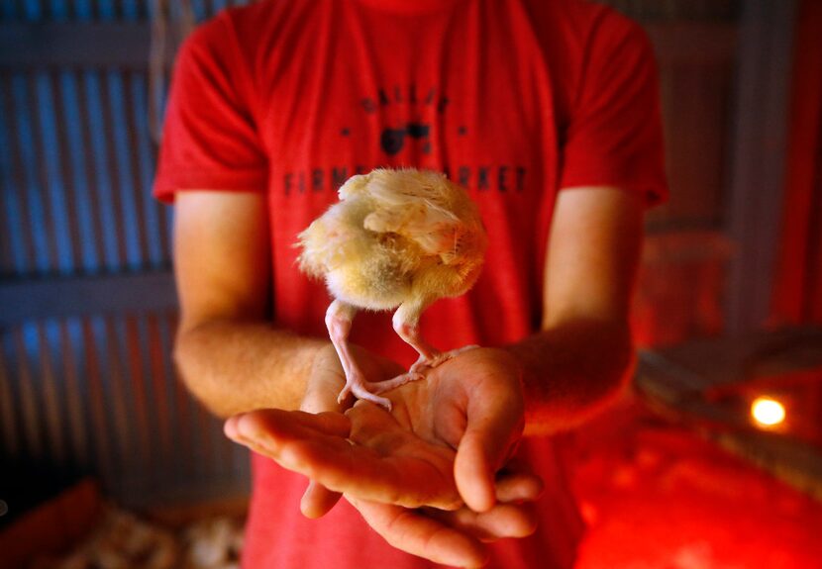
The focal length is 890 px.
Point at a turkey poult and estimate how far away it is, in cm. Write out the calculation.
Position in the image: (392, 260)
Edge pixels: (341, 401), (422, 171)
Size in pixels = √((422 - 341)² + (401 - 171)²) = 244 px
Physical size ≈ 15.0 cm
Distance = focal length × physical size / size in pixels = 890 × 15.0 / 244 = 54.7 cm
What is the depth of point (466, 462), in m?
0.530
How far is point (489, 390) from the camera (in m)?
0.575
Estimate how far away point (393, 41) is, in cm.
81.1
